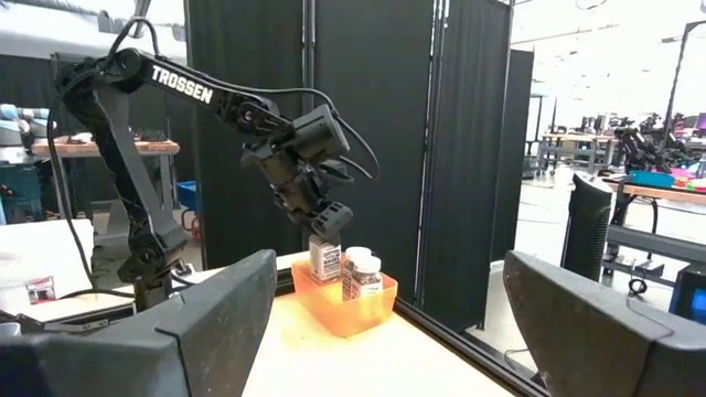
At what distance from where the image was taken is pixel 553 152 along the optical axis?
15.110 feet

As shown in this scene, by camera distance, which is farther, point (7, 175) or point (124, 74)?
point (7, 175)

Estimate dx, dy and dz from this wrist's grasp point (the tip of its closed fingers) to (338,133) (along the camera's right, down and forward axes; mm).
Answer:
(-33, -110, 381)

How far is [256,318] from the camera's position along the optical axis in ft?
0.29

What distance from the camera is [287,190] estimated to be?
534mm

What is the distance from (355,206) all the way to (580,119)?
4604mm

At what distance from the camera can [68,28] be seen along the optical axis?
3.51 meters

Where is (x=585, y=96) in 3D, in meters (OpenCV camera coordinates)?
(3.020, -1.363, 4.639)

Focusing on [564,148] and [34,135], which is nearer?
[34,135]

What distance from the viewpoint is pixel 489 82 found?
1708mm

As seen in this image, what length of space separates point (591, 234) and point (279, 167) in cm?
129.7

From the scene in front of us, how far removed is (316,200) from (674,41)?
5079 millimetres

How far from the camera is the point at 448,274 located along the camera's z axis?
1832 millimetres

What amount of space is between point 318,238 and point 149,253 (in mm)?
258

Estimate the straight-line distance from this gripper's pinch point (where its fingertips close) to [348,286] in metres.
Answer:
0.52

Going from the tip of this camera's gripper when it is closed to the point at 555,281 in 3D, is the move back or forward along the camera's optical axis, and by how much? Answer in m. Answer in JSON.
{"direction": "back", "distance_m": 0.028}

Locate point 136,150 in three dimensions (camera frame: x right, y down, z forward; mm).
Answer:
(-340, -78, 551)

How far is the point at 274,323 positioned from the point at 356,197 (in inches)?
36.32

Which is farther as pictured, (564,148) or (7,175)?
(564,148)

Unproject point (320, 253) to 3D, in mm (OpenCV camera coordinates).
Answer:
(-57, 87, 594)

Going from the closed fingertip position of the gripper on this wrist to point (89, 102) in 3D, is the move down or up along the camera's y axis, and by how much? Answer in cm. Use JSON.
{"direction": "up", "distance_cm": 15.6}

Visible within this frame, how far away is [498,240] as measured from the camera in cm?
288.2

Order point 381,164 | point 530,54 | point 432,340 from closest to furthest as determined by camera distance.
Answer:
point 432,340, point 381,164, point 530,54

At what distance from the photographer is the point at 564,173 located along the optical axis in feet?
15.08

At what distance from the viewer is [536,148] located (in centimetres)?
473.4

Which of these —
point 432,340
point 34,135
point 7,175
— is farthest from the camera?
point 34,135

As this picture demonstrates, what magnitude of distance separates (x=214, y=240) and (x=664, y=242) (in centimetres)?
245.6
